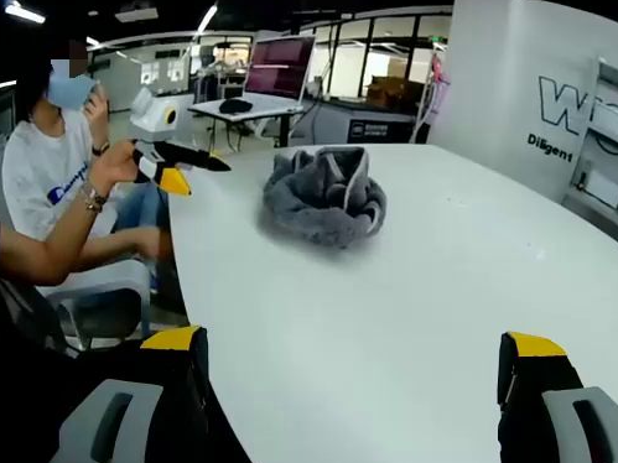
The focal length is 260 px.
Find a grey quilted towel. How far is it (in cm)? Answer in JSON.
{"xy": [323, 197], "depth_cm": 40.2}
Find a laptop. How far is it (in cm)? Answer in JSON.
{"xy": [279, 66], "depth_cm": 77.0}
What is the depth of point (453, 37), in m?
2.264
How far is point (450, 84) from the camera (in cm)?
246.4
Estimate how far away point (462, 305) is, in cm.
30.4
